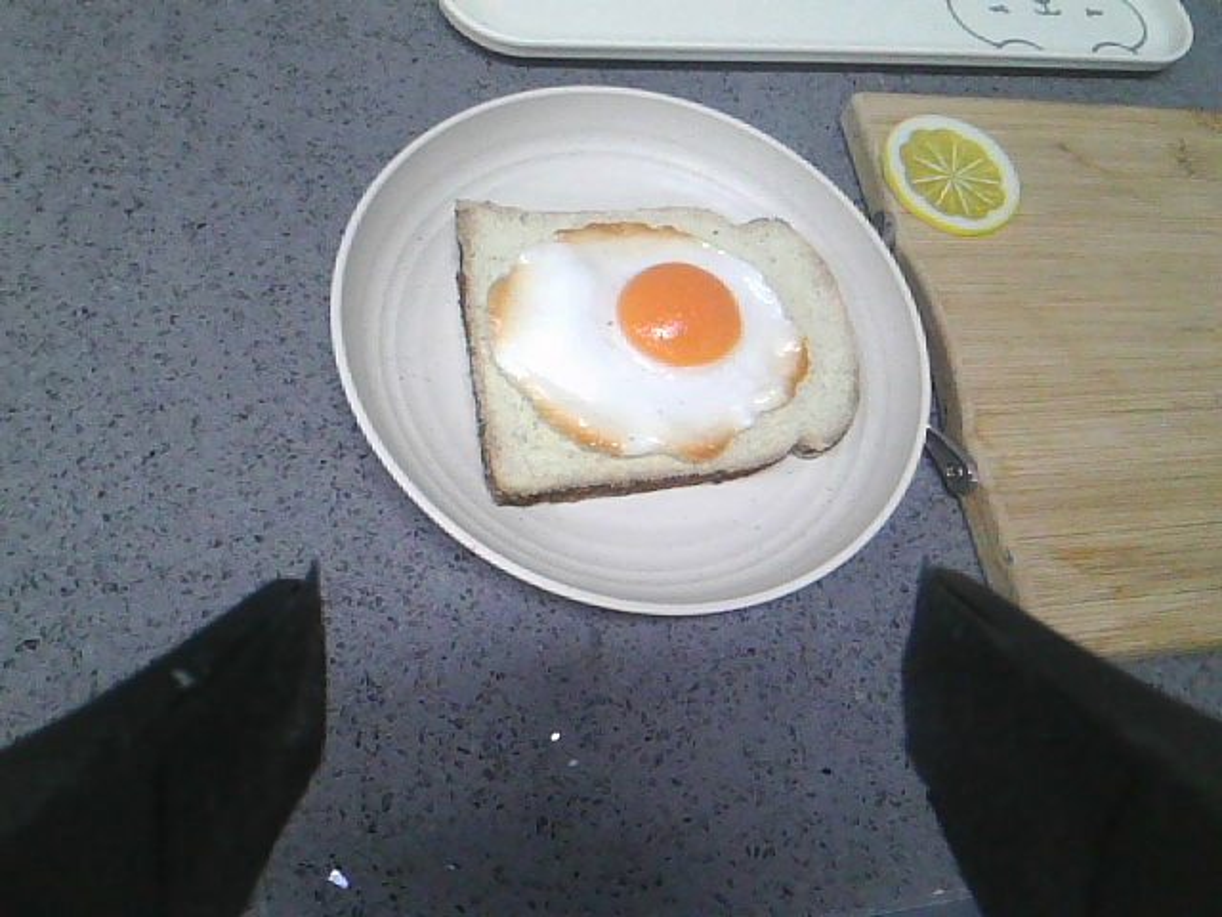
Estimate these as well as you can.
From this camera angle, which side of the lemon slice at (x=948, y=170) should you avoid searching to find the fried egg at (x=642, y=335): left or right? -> Right.
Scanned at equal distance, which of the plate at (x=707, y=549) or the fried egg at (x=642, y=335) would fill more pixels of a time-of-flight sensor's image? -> The plate.
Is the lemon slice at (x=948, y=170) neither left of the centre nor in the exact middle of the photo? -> Yes.
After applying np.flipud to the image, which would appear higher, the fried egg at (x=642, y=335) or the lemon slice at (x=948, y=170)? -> The fried egg.
